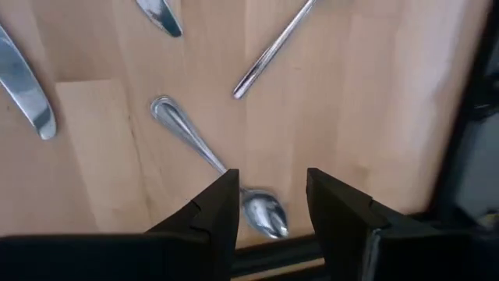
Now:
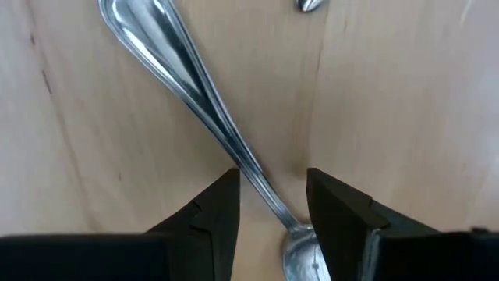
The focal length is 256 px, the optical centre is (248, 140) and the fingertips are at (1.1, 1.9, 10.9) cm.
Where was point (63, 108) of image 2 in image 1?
[138, 143]
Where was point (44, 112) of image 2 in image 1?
[130, 145]
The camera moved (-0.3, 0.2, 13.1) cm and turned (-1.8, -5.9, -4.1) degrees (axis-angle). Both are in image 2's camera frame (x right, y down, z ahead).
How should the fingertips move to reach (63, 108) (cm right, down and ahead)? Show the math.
Match in image 1: (138, 143)
Lens distortion: small
Without the rotation = (138, 143) rotated by (1.8, 5.9, 4.1) degrees = (168, 128)
Disparity in x = 168 - 63 = 105 px
Pixels from centre = 168 - 248 = -80 px
Depth = (focal length × move right - pixels from centre × move ahead) / disparity = (256 × (-0.3) - (-80) × 13.1) / 105 = (-76.8 - (-1048)) / 105 = 971.2 / 105 = 9.2 cm
Right of the camera = (x - centre x) × depth / focal length = (63 - 248) × 9.2 / 256 = -6.6 cm
Down from the camera = (y - centre y) × depth / focal length = (108 - 140) × 9.2 / 256 = -1.1 cm
Offset = (right, down, depth) - fingertips = (-6.6, -1.1, 9.2) - (1.1, 1.9, 10.9) = (-7.7, -3.0, -1.7) cm
If I closed now, would that point be between the fingertips? no
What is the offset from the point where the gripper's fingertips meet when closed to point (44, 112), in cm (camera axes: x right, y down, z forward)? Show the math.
Match in image 1: (130, 145)
Lens distortion: small
Without the rotation = (130, 145) rotated by (1.8, 5.9, 4.1) degrees = (161, 130)
Disparity in x = 161 - 44 = 117 px
Pixels from centre = 161 - 248 = -87 px
Depth = (focal length × move right - pixels from centre × move ahead) / disparity = (256 × (-0.3) - (-87) × 13.1) / 117 = (-76.8 - (-1139.7)) / 117 = 1062.9 / 117 = 9.1 cm
Right of the camera ≈ -7.4 cm
Down from the camera ≈ -1.0 cm
Offset = (right, down, depth) - fingertips = (-7.4, -1.0, 9.1) - (1.1, 1.9, 10.9) = (-8.5, -2.9, -1.8) cm
If I closed now, would that point be between the fingertips? no
